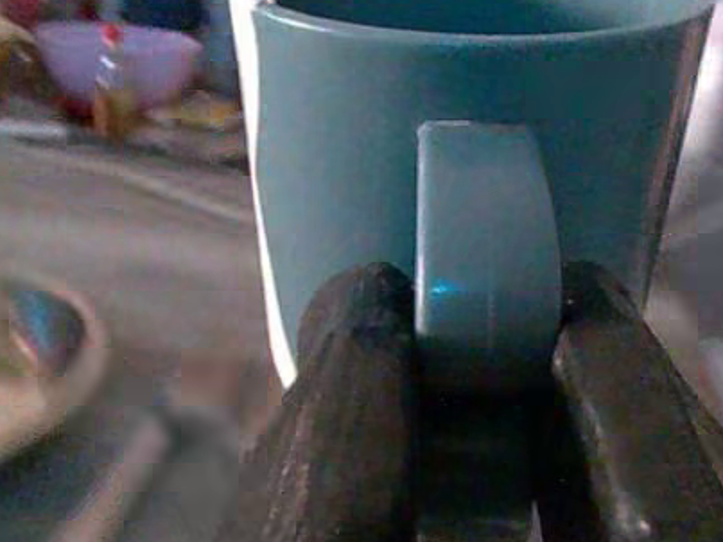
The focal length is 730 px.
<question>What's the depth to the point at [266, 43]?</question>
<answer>Around 10.8 centimeters.</answer>
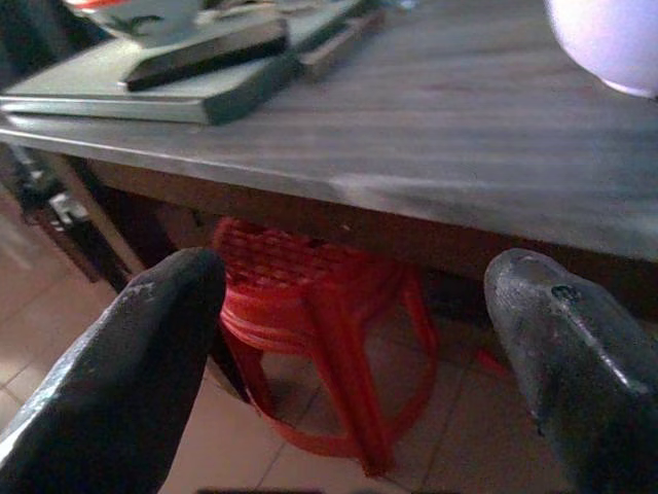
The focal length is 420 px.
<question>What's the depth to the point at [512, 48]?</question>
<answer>Around 28.6 centimeters.</answer>
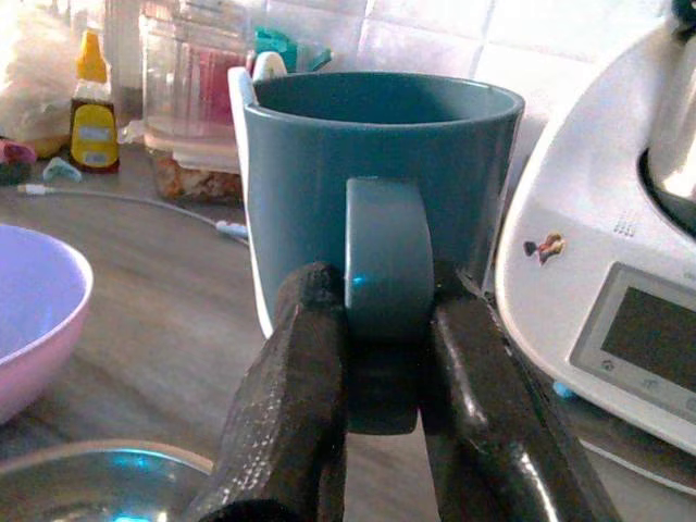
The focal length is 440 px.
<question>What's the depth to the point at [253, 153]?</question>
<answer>Around 11.1 centimeters.</answer>
